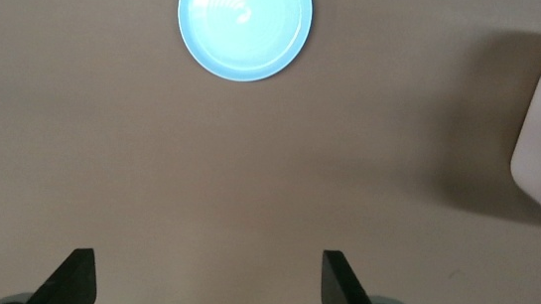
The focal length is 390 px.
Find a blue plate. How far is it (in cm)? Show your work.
Location: (245, 8)
Edges: (178, 11), (312, 11)
Size in pixels = 312 - 178 = 134 px
Actual size: about 18.6 cm
Distance = focal length * actual size / size in pixels = 390 * 18.6 / 134 = 54.1 cm
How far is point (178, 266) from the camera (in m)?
0.66
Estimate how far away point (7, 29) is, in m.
0.61
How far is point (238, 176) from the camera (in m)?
0.60
